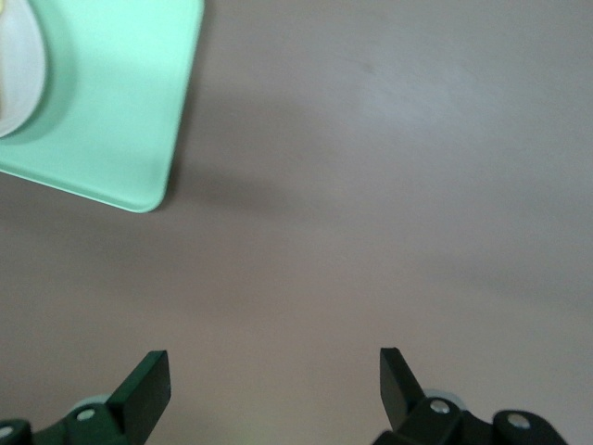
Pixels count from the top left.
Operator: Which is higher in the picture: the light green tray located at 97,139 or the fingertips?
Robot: the light green tray located at 97,139
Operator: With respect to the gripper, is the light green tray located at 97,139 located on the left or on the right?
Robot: left
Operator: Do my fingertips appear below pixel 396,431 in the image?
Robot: no
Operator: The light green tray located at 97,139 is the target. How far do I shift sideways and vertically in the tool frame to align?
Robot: left: 216 mm; up: 127 mm
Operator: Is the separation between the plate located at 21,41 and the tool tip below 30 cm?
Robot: no
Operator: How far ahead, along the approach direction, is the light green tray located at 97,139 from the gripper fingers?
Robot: 260 mm
